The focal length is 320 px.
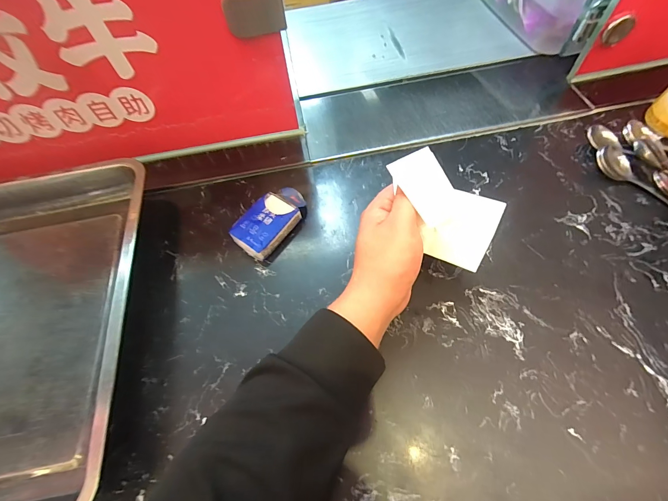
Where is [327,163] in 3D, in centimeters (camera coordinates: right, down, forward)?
(-0.9, -12.0, 44.7)

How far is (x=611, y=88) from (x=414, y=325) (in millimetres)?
520

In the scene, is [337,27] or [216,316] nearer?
[216,316]

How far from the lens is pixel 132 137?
1.367 ft

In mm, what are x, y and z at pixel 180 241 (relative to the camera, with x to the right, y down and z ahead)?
(-196, -12, 411)

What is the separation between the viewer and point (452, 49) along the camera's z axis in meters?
0.558

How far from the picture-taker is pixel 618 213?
38.2 centimetres

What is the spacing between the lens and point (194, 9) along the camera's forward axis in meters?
0.319

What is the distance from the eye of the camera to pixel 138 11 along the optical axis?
0.312 metres

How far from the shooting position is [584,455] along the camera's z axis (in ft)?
0.893

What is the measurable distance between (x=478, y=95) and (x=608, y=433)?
17.43 inches

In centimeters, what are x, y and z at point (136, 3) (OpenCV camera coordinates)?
(-18.8, -23.5, 30.7)

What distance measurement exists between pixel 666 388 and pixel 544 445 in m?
0.128

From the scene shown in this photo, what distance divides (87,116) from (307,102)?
11.24 inches

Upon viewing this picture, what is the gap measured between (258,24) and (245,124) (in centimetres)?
14.2

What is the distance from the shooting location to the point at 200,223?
41.1cm

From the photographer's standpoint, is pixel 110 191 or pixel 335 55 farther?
pixel 335 55

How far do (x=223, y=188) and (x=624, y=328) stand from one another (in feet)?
1.568

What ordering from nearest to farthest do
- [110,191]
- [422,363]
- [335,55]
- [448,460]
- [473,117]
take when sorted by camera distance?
[448,460] → [422,363] → [110,191] → [473,117] → [335,55]

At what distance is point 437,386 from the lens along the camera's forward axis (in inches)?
12.07

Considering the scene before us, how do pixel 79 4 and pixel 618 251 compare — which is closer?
pixel 79 4

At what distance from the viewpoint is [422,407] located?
299mm

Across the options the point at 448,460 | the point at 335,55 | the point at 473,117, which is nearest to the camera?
the point at 448,460
